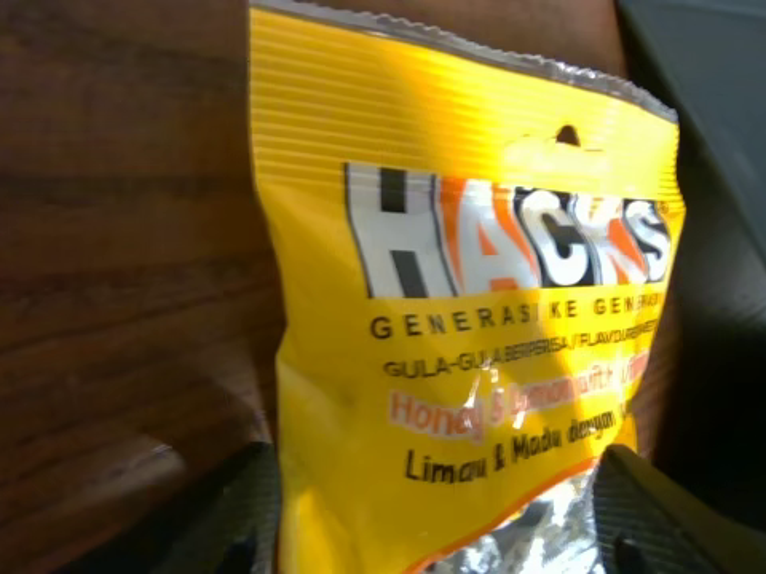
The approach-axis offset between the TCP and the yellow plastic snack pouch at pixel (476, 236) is 1.2 centimeters.
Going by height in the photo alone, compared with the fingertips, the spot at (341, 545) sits lower.
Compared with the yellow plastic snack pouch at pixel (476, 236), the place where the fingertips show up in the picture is lower.
